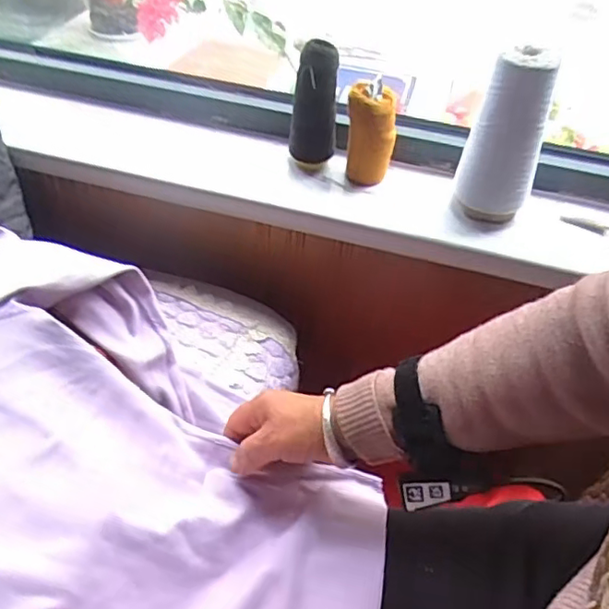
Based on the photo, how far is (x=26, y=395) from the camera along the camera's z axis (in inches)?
17.27

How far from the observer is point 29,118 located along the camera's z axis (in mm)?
890

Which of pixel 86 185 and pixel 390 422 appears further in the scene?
pixel 86 185

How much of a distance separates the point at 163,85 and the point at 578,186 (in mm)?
561

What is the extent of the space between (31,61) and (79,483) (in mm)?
690

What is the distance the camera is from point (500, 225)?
0.701m

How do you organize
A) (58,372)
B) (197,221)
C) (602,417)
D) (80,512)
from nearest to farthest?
(602,417) < (80,512) < (58,372) < (197,221)

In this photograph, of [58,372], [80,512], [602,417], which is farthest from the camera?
[58,372]

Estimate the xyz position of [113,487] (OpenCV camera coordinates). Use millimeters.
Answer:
(-142, 135, 439)

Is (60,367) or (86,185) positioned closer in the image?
(60,367)

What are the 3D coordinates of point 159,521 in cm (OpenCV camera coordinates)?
(-11.0, 16.4, 44.9)

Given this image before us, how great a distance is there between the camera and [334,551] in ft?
1.608

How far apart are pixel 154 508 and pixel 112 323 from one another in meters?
0.176

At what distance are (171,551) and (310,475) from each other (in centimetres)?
15.3

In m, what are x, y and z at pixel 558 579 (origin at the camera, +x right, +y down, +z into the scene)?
(0.193, 0.209, 0.451)

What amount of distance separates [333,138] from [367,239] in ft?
0.522

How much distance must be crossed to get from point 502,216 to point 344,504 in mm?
383

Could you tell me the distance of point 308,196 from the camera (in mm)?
765

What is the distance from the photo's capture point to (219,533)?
1.561 feet

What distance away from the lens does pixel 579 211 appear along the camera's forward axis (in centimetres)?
72.4

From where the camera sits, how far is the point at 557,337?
38.3 centimetres

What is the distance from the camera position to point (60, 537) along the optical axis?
398 millimetres

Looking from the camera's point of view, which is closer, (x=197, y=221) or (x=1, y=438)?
(x=1, y=438)
